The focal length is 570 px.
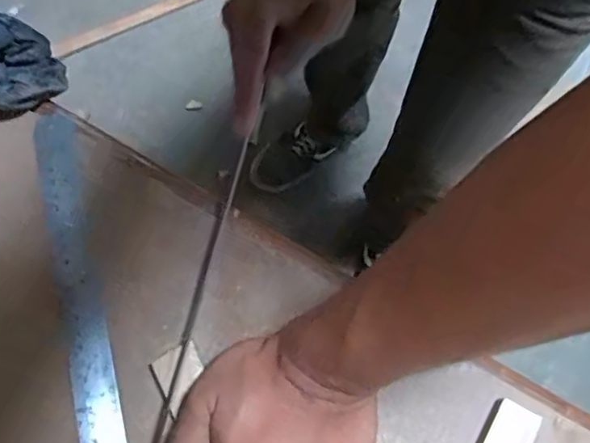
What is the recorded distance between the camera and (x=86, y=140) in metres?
0.401

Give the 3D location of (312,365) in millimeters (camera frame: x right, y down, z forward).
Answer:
(7, 79, 311)

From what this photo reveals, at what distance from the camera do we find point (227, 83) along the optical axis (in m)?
1.382

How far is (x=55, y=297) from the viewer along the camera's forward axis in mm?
364

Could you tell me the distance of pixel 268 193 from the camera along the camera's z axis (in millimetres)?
1194

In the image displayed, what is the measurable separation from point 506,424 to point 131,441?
0.232 meters

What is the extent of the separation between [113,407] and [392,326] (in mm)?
186

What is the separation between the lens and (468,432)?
37.1 centimetres

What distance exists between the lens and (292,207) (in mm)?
1194

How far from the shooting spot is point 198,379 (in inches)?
13.26

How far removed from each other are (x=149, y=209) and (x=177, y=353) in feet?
0.350

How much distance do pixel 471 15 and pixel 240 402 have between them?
1.774 ft

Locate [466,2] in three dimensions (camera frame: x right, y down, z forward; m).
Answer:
(0.181, -0.240, 0.689)

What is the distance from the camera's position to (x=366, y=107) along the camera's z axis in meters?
1.196

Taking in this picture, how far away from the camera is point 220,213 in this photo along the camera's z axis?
40.5 centimetres

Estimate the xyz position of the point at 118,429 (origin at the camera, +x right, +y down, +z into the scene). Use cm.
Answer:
(-11.2, 13.1, 33.9)

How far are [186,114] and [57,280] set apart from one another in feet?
3.427

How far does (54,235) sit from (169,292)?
9.1cm
